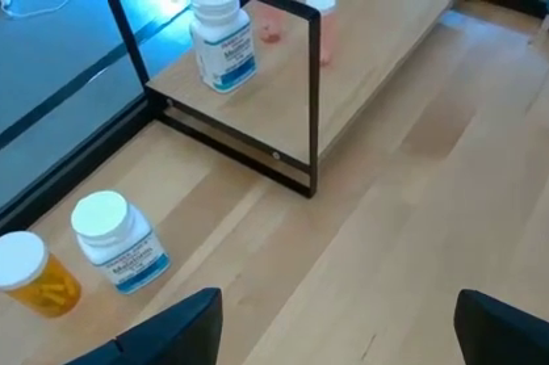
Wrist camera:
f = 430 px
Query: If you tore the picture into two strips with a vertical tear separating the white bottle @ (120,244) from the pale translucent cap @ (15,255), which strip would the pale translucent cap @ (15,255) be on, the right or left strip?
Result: left
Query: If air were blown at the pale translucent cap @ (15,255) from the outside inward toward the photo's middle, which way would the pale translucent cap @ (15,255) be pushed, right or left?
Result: right
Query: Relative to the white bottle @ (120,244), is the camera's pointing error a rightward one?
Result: yes
